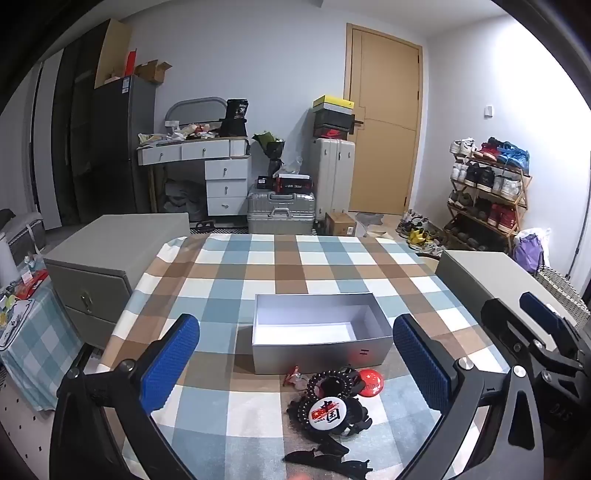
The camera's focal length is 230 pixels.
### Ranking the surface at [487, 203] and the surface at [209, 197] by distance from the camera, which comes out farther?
the surface at [209, 197]

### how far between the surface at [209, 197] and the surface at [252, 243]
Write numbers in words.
four feet

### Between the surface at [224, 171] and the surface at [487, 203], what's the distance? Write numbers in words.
six feet

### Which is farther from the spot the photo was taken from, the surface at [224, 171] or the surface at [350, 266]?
the surface at [224, 171]

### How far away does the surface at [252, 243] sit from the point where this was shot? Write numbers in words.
two feet

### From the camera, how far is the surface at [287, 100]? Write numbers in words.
six feet

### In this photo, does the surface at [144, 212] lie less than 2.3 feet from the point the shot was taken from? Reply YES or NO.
NO

